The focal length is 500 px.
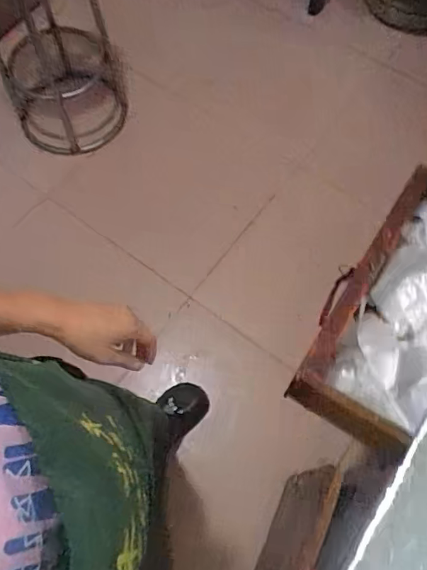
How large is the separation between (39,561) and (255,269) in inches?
50.54

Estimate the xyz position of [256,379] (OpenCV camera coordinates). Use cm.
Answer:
(12.1, 26.0, 140.7)

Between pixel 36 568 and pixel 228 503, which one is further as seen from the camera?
pixel 228 503

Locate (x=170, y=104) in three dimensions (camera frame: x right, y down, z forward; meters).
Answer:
(-0.153, -0.652, 1.797)

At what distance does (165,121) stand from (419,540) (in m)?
1.568

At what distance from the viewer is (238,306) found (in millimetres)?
1499

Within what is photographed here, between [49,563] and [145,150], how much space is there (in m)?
1.634

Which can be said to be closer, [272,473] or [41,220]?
[272,473]

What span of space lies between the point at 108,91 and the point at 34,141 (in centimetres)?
33.0

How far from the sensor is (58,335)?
0.541 metres

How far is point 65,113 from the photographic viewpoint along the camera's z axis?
1.734m

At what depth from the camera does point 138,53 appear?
1719 millimetres

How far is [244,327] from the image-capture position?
1476mm

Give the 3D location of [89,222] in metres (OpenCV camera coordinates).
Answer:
(-0.418, -0.212, 1.710)

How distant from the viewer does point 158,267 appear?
158.1 cm

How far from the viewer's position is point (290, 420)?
1.350 m

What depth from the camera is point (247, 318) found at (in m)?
1.485

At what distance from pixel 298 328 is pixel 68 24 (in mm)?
1228

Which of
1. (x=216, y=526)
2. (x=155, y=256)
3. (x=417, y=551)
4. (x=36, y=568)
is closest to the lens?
(x=36, y=568)

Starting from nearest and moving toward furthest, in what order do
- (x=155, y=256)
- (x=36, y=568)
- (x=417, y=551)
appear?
(x=36, y=568) < (x=417, y=551) < (x=155, y=256)

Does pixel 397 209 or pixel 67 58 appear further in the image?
pixel 67 58

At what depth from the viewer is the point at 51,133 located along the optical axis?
1.773 meters

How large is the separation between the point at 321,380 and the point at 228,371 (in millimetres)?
808
